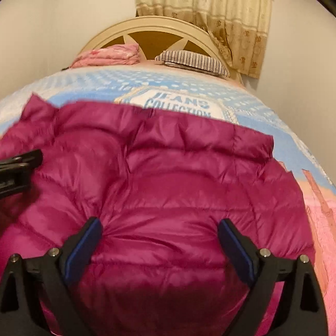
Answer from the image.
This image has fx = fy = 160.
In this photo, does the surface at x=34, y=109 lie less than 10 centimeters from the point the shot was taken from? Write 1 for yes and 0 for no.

0

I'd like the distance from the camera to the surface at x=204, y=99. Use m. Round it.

0.48 meters.

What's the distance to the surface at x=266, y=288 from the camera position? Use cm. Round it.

4 centimeters.

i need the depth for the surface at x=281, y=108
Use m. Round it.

1.46 meters.

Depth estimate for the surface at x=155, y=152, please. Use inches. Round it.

7 inches.

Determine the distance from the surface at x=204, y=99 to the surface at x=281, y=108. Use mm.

1672 millimeters.

